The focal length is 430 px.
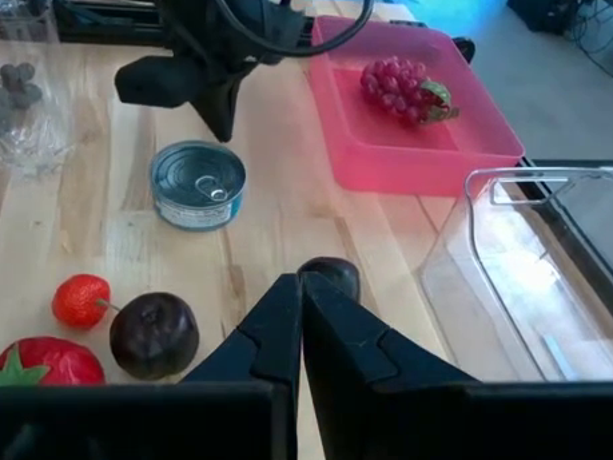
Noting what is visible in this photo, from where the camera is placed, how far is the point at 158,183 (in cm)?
36.0

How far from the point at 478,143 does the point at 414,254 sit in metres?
0.173

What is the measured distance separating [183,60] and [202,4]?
0.044 metres

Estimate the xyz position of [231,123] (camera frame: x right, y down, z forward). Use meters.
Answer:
(-0.073, -0.103, 0.417)

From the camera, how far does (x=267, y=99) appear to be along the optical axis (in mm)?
526

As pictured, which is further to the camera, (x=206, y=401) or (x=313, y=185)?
(x=313, y=185)

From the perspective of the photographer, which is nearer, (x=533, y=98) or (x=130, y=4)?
(x=130, y=4)

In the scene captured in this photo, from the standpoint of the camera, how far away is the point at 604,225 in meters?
0.479

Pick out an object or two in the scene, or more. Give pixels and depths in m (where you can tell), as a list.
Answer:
- silver pull-tab lid (198, 186): 0.371 m
- dark plum (154, 334): 0.263 m
- pink plastic tray (378, 145)
- small red tomato (82, 300): 0.287 m
- clear plastic bin (549, 280)
- clear glass (18, 112)

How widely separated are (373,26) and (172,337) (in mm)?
489

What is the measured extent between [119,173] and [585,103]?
9.435 feet

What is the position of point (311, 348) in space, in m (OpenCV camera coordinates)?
(0.001, 0.024, 0.091)

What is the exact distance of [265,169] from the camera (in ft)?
1.469

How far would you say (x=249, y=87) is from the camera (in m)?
0.534

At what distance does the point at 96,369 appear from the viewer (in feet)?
0.831

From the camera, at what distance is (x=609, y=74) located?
291.2 centimetres

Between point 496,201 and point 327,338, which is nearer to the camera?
point 327,338

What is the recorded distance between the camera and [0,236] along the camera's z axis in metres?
0.330
